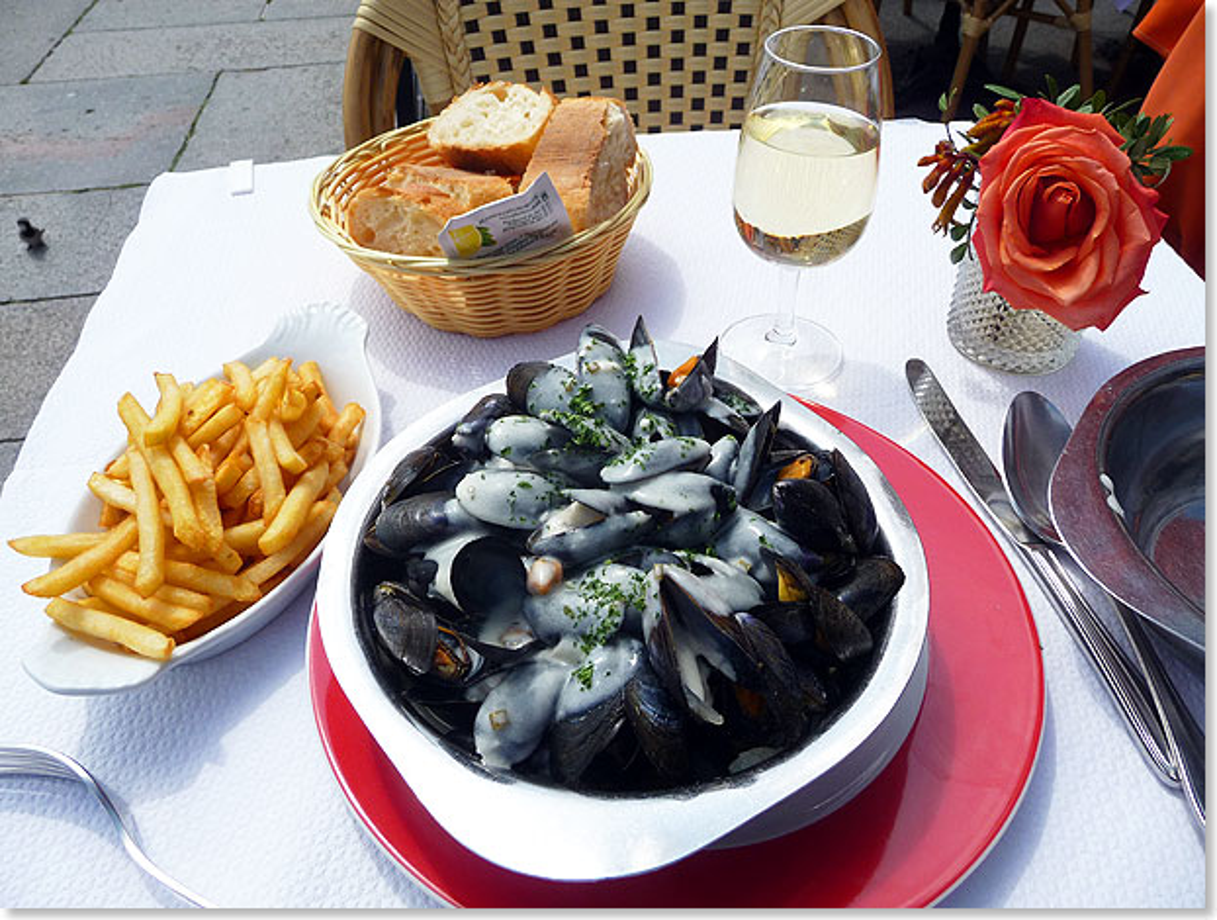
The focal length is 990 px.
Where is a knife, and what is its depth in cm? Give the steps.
Pixel: (1041, 566)
Edges: (908, 363), (1174, 782)
Span in pixels = sqrt((1174 - 908)^2 + (782 - 363)^2) = 496 px
Real span ≈ 20.3 cm
Distance from the camera = focal length * real span / span in pixels = 990 * 20.3 / 496 = 40.5 cm
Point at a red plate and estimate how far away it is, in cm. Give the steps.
Pixel: (848, 842)
Edges: (390, 854), (1041, 690)
Span in pixels = sqrt((1041 - 390)^2 + (854 - 690)^2) = 671 px
Real span ≈ 22.8 cm
Distance from the camera = focal length * real span / span in pixels = 990 * 22.8 / 671 = 33.6 cm
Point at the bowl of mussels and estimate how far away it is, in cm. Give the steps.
Pixel: (629, 613)
Edges: (317, 596), (922, 625)
Span in pixels = sqrt((922 - 317)^2 + (625 - 596)^2) = 606 px
Real span ≈ 20.4 cm
Distance from the camera = focal length * real span / span in pixels = 990 * 20.4 / 606 = 33.3 cm
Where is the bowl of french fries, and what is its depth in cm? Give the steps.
Pixel: (204, 509)
Edges: (44, 686), (364, 325)
Span in pixels = sqrt((364 - 44)^2 + (686 - 325)^2) = 482 px
Real span ≈ 19.9 cm
Distance from the camera = focal length * real span / span in pixels = 990 * 19.9 / 482 = 40.9 cm
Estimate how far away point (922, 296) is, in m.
0.567
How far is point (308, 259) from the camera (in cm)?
61.3
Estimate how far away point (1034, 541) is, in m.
0.412
